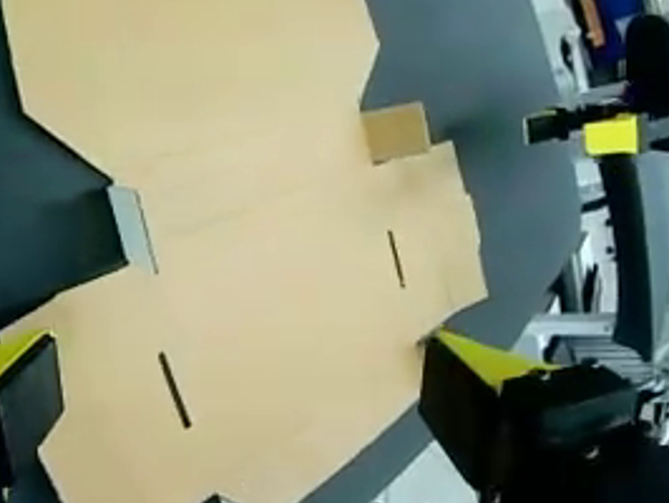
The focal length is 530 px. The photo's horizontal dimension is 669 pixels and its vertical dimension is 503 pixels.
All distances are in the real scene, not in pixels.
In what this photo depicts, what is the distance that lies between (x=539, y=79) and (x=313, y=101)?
1.481 feet

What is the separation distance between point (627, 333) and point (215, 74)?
1.495 meters

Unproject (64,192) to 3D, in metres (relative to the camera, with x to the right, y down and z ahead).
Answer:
(-0.119, -0.023, 0.212)

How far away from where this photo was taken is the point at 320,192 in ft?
1.076

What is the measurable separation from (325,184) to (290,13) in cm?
11.2

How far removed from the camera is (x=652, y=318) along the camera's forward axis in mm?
1317

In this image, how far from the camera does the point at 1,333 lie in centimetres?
18.8

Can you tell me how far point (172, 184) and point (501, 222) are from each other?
369 mm

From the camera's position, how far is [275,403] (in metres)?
0.299

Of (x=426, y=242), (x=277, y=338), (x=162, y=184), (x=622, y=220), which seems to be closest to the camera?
(x=162, y=184)

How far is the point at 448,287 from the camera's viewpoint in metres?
0.431

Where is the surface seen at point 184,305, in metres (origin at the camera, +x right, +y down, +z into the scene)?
(-0.073, 0.028, 0.257)

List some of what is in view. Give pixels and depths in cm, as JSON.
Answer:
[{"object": "box", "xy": [217, 212], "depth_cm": 27.1}]

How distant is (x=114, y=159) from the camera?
8.94 inches

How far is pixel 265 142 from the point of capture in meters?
0.296

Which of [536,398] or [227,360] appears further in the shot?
[227,360]

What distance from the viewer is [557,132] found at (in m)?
0.390

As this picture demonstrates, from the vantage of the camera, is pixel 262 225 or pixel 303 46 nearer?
pixel 262 225
